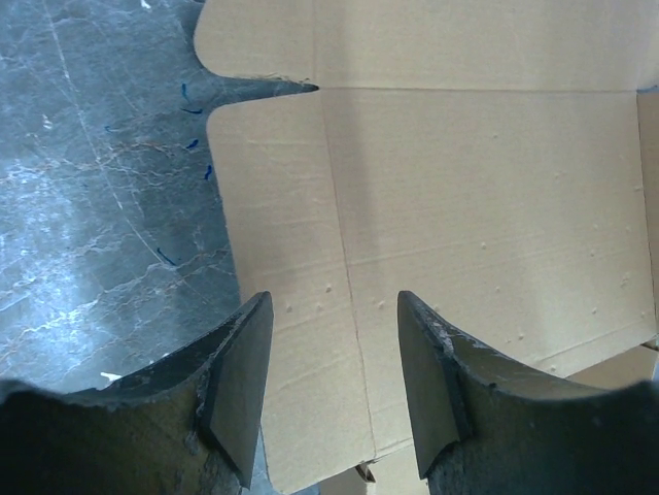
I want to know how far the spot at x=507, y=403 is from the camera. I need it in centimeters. 5.2 centimeters
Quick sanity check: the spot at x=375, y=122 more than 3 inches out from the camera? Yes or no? Yes
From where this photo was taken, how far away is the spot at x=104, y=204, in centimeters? 16.4 centimeters
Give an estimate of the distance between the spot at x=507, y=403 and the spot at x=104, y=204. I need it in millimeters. 166 millimeters
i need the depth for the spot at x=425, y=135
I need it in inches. 8.3 inches
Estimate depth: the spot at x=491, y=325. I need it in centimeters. 22.3 centimeters
